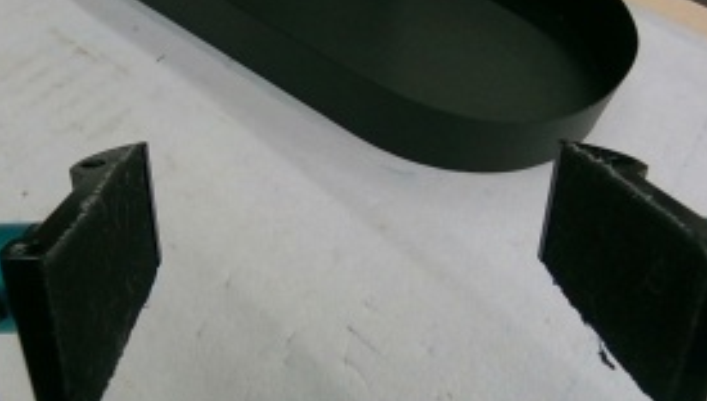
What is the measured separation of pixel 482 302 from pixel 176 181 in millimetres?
118

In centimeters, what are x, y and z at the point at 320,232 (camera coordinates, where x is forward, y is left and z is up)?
(20.2, 1.2, -1.2)

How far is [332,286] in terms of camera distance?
0.620 ft

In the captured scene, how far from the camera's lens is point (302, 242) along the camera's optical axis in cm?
19.8

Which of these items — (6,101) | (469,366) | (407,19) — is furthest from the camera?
(407,19)

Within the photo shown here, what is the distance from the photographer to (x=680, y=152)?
258mm

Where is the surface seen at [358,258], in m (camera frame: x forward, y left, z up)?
(0.198, -0.001, -0.020)

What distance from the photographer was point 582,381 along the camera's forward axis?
18.3 centimetres

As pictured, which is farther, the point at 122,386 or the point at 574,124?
the point at 574,124

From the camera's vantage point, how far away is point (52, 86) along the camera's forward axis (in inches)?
8.87

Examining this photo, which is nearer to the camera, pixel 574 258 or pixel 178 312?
pixel 574 258

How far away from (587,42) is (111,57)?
0.748 feet

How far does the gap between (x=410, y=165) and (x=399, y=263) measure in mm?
47

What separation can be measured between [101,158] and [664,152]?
0.791 ft

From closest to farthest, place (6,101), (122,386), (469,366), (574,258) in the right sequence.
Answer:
(574,258)
(122,386)
(469,366)
(6,101)

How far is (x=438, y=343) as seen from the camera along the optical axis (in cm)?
18.3

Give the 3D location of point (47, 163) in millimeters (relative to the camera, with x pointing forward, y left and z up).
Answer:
(201, 115, 14)

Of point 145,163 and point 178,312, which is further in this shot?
point 178,312

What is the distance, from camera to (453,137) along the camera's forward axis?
21.6 centimetres

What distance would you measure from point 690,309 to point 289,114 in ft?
0.590

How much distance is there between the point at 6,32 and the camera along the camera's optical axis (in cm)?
24.1

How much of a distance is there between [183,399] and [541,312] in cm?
12.1

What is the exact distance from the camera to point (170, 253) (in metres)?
0.187
